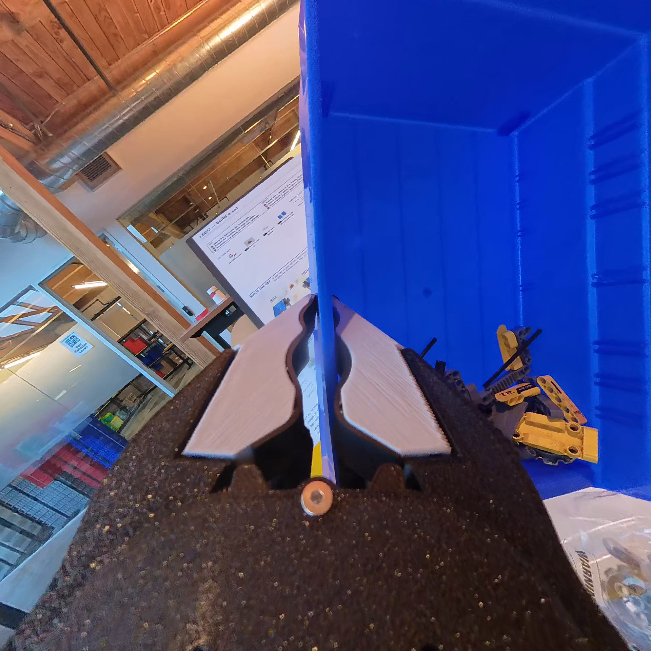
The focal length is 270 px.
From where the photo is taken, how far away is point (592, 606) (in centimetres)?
4.3

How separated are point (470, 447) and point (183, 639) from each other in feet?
0.20

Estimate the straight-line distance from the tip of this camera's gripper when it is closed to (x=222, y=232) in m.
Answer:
0.46

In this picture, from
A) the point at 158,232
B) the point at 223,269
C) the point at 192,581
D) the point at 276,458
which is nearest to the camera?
the point at 192,581

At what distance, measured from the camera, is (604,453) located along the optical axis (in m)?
0.19

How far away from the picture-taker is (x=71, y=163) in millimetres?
2310

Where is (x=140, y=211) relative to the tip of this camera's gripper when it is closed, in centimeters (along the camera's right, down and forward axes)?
(-231.0, -140.6, 325.8)

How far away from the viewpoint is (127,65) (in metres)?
2.89

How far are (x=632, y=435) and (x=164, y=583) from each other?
0.858 feet

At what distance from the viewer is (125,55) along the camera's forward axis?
285.5 centimetres

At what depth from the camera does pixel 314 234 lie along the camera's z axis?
4.42 inches

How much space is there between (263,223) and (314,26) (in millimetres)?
439

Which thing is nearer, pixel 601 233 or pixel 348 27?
pixel 348 27

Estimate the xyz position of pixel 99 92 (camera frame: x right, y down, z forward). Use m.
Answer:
(-2.397, -2.465, 2.892)

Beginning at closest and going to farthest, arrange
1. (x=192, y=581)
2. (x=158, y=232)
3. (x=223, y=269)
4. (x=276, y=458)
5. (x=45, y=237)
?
(x=192, y=581)
(x=276, y=458)
(x=223, y=269)
(x=45, y=237)
(x=158, y=232)

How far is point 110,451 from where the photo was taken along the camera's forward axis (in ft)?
13.27

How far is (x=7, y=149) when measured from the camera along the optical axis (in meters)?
2.13

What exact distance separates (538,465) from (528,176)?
223 mm

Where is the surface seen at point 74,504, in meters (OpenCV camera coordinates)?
(-3.568, 2.538, 3.876)

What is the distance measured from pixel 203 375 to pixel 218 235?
20.46 inches

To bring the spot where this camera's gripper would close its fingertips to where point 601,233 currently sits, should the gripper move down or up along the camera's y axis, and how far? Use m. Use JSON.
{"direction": "up", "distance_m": 0.046}

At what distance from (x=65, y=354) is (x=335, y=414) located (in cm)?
459.0

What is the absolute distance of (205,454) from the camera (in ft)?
0.21

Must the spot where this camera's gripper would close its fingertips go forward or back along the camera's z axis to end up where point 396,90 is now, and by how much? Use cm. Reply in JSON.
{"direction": "forward", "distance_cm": 2.8}

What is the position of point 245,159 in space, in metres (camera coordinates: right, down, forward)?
(-1.307, -2.728, 4.489)

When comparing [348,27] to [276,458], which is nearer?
[276,458]

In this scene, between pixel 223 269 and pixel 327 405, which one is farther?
pixel 223 269
